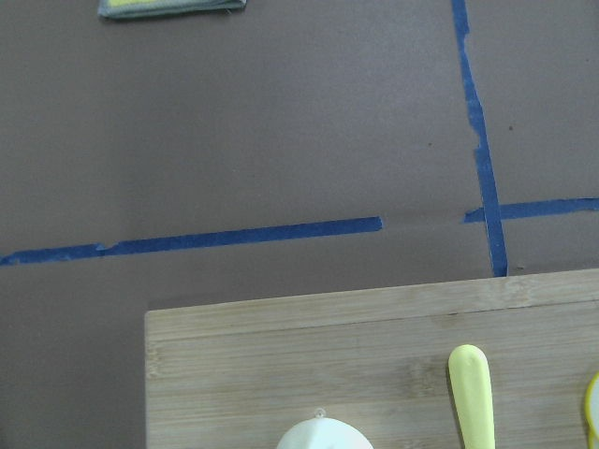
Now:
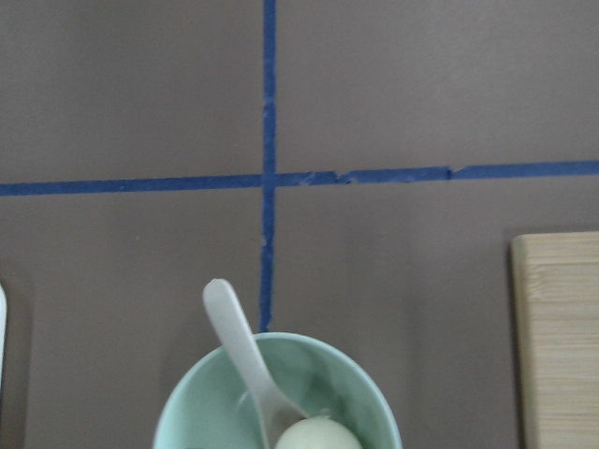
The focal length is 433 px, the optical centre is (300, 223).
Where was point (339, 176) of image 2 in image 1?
[3, 257]
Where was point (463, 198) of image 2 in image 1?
[113, 274]
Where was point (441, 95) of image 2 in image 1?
[100, 173]
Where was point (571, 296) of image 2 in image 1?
[184, 371]
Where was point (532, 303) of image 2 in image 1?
[149, 380]
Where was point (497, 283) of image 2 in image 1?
[138, 358]
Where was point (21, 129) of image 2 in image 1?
out of view
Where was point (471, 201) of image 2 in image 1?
[120, 277]
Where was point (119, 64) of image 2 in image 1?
out of view
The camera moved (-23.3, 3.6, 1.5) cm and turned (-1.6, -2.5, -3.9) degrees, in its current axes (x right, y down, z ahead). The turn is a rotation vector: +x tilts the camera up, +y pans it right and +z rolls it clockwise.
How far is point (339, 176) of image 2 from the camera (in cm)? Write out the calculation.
In image 1: (3, 257)
Lens distortion: small
With the camera's turn undone = (3, 257) rotated by (1.6, 2.5, 3.9) degrees = (29, 225)
Shift in x = 29 - 339 = -310 px
Pixels from centre = 29 - 300 = -271 px
Depth = (focal length · move right - pixels from centre · move ahead) / shift = (433 · (-23.3) - (-271) · 1.5) / (-310) = (-10088.9 - (-406.5)) / (-310) = -9682.4 / (-310) = 31.2 cm
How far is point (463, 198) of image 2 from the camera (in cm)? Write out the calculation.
In image 1: (113, 274)
Lens distortion: small
With the camera's turn undone = (113, 274) rotated by (1.6, 2.5, 3.9) degrees = (133, 249)
Shift in x = 133 - 463 = -330 px
Pixels from centre = 133 - 300 = -167 px
Depth = (focal length · move right - pixels from centre · move ahead) / shift = (433 · (-23.3) - (-167) · 1.5) / (-330) = (-10088.9 - (-250.5)) / (-330) = -9838.4 / (-330) = 29.8 cm
